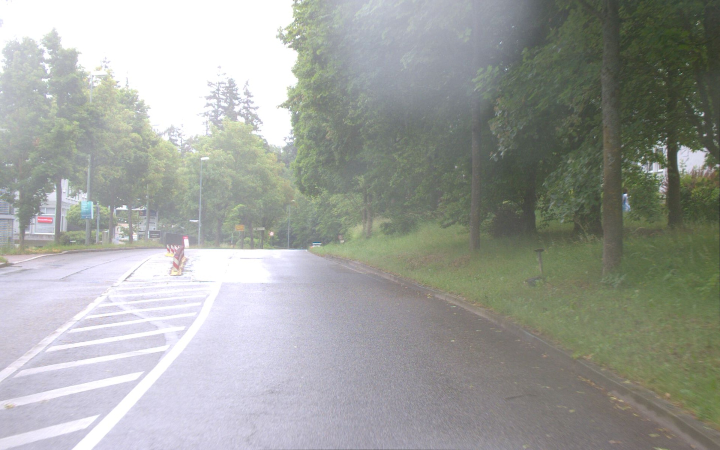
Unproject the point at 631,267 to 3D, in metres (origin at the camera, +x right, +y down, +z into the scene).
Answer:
(3.83, 0.65, 17.96)

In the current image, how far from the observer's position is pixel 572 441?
819 centimetres

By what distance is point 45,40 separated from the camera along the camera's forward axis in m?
55.8

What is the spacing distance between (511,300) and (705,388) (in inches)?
315

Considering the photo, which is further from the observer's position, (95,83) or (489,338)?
(95,83)

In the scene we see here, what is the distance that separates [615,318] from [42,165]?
126ft

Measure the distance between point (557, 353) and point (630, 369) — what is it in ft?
6.67

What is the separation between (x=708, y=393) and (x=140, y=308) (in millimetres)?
10655

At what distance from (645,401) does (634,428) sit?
0.99 metres

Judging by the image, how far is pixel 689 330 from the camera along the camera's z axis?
12.9 meters

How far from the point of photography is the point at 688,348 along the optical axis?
11881 millimetres

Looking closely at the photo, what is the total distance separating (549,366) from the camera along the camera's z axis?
1210cm

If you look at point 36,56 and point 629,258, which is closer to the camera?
point 629,258

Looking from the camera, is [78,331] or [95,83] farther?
[95,83]

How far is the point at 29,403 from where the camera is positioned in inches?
370

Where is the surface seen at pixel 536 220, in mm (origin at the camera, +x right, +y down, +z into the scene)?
(4910, -5, 35235)

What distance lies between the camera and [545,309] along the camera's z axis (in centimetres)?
1600

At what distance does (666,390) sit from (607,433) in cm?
120

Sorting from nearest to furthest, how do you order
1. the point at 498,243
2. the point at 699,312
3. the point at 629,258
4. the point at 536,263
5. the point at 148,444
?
the point at 148,444 → the point at 699,312 → the point at 629,258 → the point at 536,263 → the point at 498,243

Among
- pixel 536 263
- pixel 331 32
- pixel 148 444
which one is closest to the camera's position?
pixel 148 444

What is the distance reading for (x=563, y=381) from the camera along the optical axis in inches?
434

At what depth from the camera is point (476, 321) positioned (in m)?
16.8

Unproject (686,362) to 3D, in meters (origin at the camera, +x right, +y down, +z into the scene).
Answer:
(2.72, 1.17, 10.62)
